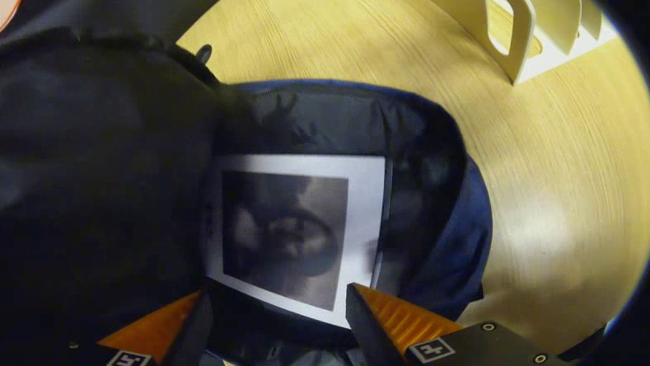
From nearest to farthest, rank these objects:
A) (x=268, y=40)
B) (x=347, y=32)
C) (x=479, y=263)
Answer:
(x=479, y=263)
(x=347, y=32)
(x=268, y=40)

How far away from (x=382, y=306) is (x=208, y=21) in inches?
22.89

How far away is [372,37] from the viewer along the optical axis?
0.251 meters

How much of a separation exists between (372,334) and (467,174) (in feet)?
0.513

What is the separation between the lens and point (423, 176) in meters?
0.210

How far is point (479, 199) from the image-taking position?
0.192 meters

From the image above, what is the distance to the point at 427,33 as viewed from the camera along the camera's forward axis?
0.221 meters

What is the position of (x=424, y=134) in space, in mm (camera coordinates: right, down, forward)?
(86, -45, 212)

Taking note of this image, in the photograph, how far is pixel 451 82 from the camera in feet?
0.700

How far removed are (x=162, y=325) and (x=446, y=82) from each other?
0.288 metres

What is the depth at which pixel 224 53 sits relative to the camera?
0.372 metres

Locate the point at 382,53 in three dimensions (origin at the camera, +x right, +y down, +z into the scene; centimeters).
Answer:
(6.8, -15.0, 24.6)

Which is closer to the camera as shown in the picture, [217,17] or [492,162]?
[492,162]

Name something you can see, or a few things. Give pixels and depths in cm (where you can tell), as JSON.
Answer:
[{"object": "schoolbag", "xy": [446, 242], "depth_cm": 19.4}, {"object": "book", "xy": [288, 233]}, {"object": "table", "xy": [562, 191]}]

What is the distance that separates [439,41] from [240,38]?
302mm

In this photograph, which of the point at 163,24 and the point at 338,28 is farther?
the point at 163,24

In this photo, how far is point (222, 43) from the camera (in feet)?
1.242

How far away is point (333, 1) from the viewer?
27.3 cm
